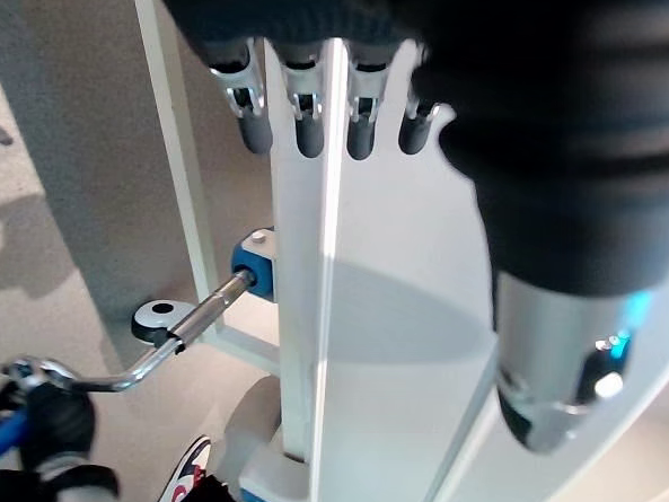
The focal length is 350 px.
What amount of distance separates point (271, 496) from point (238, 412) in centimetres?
58.9

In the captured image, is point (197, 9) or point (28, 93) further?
point (28, 93)

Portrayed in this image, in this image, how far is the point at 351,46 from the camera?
12.1 cm

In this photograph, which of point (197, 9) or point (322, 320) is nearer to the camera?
point (197, 9)

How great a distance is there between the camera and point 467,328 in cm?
20.0

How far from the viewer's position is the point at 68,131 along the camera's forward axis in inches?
18.89

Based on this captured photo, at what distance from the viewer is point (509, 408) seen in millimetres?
82

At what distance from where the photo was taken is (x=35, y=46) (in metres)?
0.427

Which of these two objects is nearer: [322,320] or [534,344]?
[534,344]

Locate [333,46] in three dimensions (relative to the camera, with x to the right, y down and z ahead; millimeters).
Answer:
(0, -94, 167)

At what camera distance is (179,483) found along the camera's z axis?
0.800m

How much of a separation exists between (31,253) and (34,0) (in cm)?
30.3

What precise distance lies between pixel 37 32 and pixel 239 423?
96.7 cm

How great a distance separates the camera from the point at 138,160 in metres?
0.572

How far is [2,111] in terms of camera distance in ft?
1.370

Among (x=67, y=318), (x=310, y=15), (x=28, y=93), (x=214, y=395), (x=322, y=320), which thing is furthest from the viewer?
(x=214, y=395)

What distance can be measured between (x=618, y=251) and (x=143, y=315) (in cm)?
69.0

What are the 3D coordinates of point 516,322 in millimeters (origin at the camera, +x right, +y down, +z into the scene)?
(36, 14, 69)

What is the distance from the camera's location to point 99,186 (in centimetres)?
53.2

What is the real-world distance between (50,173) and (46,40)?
0.517 ft

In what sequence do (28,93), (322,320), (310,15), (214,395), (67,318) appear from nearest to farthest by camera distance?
(310,15) → (322,320) → (28,93) → (67,318) → (214,395)

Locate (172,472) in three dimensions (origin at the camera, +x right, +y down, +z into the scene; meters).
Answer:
(-0.387, 0.529, 0.839)

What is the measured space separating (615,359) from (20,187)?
596 mm
